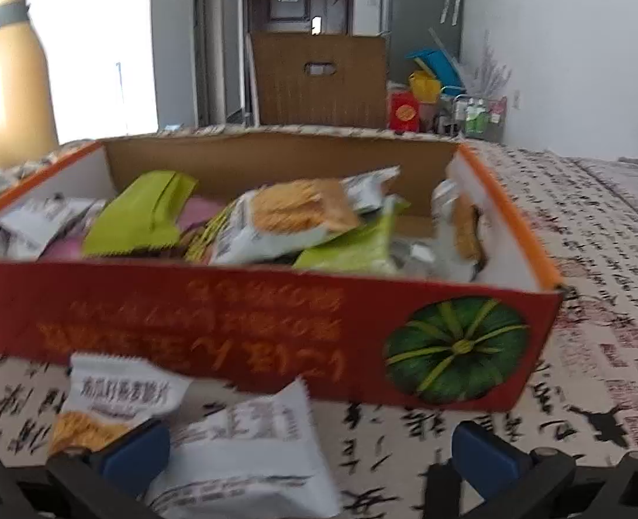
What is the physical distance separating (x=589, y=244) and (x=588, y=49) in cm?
115.1

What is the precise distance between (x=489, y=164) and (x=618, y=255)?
255 millimetres

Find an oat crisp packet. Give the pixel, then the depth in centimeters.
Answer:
(112, 402), 16.1 centimeters

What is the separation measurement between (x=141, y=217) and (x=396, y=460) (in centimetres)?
18.3

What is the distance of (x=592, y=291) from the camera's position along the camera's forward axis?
0.926ft

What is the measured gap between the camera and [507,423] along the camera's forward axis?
0.18 meters

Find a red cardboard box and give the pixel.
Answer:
[252,326]

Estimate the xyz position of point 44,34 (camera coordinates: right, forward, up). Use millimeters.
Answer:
(-1853, 2283, 1642)

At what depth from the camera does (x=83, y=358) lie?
0.571 ft

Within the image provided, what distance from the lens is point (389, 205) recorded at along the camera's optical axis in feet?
0.83

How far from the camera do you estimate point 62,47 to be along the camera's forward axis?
2340 mm

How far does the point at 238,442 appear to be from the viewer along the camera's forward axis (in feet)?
0.47

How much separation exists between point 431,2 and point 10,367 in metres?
3.14

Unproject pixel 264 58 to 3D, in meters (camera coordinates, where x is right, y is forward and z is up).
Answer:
(-0.147, 1.108, 0.561)

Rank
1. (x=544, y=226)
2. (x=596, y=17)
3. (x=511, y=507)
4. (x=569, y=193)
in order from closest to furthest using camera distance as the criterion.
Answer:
(x=511, y=507)
(x=544, y=226)
(x=569, y=193)
(x=596, y=17)

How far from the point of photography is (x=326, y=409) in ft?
0.61

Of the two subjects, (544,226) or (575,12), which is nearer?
(544,226)

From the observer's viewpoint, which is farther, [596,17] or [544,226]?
[596,17]

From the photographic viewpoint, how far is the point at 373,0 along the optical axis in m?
4.01
